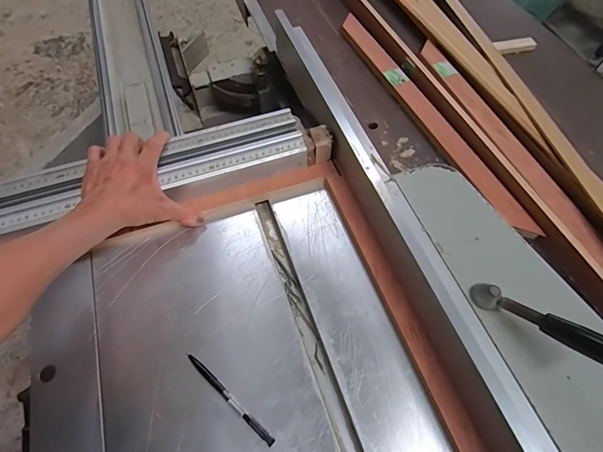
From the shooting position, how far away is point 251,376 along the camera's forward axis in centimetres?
43.9

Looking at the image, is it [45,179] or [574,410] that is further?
[45,179]

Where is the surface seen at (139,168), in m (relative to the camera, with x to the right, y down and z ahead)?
(-0.219, -0.078, 0.493)

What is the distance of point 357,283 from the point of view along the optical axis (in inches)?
19.71

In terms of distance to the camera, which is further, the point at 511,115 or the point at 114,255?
the point at 511,115

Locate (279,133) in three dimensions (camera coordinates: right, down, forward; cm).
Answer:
(-3.4, -14.3, 56.2)

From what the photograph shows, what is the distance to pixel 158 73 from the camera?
2.995 ft

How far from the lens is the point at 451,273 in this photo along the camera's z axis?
45.6 cm

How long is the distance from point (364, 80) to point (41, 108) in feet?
6.623

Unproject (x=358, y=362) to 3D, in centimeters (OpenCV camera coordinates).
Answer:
(7.0, 17.0, 45.1)

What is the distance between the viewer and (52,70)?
210.6 centimetres

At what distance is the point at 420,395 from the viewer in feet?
1.419

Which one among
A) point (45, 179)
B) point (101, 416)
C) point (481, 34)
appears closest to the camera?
point (101, 416)

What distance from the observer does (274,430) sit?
414mm

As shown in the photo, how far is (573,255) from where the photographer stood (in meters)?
0.507

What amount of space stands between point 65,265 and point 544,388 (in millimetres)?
543

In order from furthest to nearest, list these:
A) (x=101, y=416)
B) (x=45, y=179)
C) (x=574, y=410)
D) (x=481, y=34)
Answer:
(x=481, y=34) > (x=45, y=179) > (x=101, y=416) > (x=574, y=410)

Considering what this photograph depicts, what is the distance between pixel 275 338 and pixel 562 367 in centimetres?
32.3

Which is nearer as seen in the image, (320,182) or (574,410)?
(574,410)

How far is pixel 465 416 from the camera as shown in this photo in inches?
16.49

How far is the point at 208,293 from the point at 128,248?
0.465 feet

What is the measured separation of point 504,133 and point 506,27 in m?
0.359

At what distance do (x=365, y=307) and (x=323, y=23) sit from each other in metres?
0.657
